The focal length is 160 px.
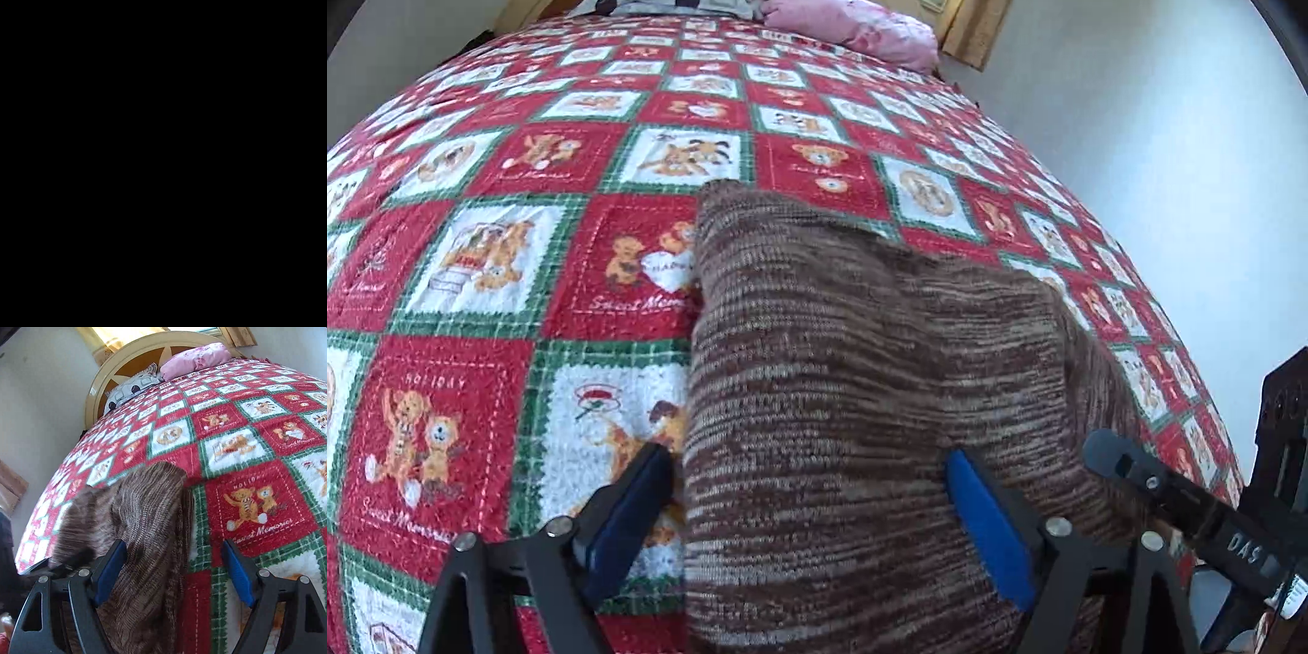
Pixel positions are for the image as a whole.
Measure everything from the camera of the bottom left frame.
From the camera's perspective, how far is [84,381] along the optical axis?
121.6 centimetres

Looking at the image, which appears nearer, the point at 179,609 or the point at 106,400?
the point at 179,609

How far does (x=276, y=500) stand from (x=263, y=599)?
0.093 m

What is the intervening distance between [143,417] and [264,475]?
444 mm

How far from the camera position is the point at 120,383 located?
4.136 feet

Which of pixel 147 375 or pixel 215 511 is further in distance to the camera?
pixel 147 375

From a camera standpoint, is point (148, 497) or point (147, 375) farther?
point (147, 375)

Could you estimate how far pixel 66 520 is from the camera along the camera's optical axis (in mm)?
187

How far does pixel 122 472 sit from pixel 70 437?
2.007 metres

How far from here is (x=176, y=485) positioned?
0.449 feet

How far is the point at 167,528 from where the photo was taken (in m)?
0.112

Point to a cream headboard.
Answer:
(126, 359)

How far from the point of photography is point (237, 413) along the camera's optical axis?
233 mm

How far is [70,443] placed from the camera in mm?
1808

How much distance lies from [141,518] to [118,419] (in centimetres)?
71.4

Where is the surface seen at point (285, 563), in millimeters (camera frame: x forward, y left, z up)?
(71, -82, -48)

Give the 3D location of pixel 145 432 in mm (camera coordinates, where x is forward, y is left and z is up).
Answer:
(359, 44, 142)

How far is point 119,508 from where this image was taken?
15.2 centimetres
